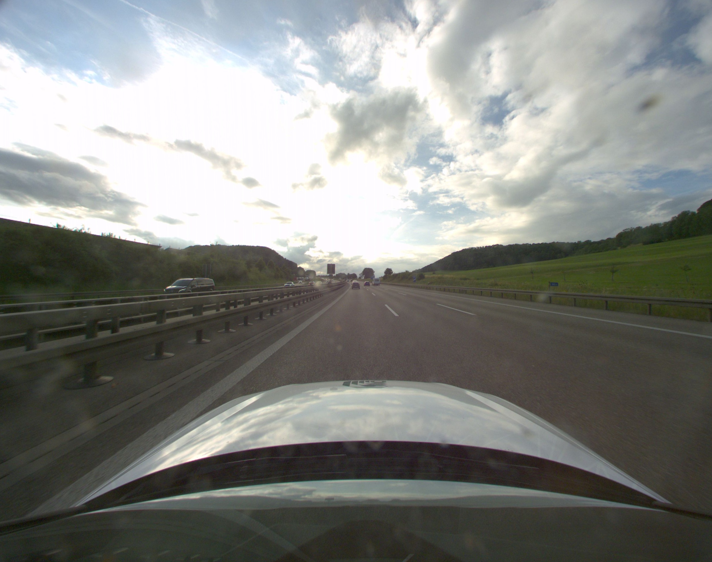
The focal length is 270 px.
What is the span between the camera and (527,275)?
233 ft

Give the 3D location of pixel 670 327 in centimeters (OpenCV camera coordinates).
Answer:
(933, 143, 802)

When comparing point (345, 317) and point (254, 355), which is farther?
point (345, 317)

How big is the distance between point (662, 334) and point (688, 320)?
12.8 feet

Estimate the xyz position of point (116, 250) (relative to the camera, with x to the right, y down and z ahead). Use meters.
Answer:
(-27.70, -3.19, 30.13)

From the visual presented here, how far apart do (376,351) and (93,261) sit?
33.8m

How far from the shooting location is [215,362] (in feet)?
16.4

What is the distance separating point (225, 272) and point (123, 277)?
21.8 metres

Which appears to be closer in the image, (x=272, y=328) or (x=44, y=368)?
(x=44, y=368)

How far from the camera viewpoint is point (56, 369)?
315 centimetres

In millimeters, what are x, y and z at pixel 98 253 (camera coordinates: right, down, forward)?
(-27073, -2658, 27485)

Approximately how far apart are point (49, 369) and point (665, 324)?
14.5 meters

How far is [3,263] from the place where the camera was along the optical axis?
20.6 meters

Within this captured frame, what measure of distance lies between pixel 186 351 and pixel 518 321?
1019 cm

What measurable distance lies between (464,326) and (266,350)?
6.22 metres

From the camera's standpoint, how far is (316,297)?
2391 cm

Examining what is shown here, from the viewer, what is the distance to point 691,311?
11135 mm

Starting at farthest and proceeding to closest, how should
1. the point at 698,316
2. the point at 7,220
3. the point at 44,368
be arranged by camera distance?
the point at 7,220 → the point at 698,316 → the point at 44,368

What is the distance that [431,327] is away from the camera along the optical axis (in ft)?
27.9

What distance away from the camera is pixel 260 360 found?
512 cm

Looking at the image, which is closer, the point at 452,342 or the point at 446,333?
the point at 452,342

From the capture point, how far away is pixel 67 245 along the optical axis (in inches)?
985

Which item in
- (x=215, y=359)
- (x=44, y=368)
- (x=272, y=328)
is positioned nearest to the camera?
(x=44, y=368)
